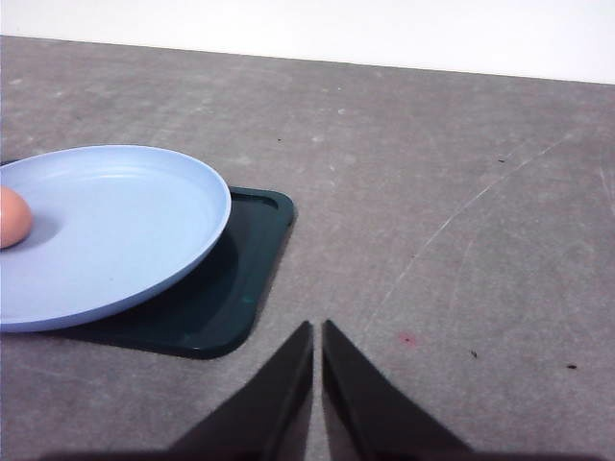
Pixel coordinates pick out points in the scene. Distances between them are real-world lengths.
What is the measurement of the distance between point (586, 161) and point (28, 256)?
492 mm

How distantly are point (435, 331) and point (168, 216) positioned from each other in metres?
0.205

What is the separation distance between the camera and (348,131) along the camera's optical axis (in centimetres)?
47.9

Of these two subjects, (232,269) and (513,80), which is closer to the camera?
(232,269)

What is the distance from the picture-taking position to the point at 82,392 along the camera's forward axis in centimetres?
21.9

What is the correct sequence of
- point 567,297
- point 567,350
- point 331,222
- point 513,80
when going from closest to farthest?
1. point 567,350
2. point 567,297
3. point 331,222
4. point 513,80

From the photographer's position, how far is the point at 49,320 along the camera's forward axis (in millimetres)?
213

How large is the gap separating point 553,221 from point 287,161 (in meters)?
0.237

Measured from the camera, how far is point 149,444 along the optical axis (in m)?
0.200

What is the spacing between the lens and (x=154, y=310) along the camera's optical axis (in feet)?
0.845

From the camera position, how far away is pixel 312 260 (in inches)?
12.05

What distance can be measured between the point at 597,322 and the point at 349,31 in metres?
0.530

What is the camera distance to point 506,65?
63.8 centimetres

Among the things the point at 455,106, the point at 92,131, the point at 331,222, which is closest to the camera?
the point at 331,222

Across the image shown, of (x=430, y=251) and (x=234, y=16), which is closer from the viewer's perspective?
(x=430, y=251)

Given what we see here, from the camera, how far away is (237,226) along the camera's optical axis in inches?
12.90

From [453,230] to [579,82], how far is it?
0.466 m

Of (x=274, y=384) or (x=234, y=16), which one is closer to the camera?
(x=274, y=384)

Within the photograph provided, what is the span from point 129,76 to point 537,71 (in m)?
0.578

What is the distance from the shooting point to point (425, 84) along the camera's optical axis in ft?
2.013

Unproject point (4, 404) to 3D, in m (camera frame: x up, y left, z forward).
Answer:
(-0.086, 0.152, 0.212)

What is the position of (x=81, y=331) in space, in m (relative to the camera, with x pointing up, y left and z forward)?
(-0.057, 0.130, 0.242)

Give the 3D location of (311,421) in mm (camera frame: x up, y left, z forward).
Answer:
(-93, 2, 212)
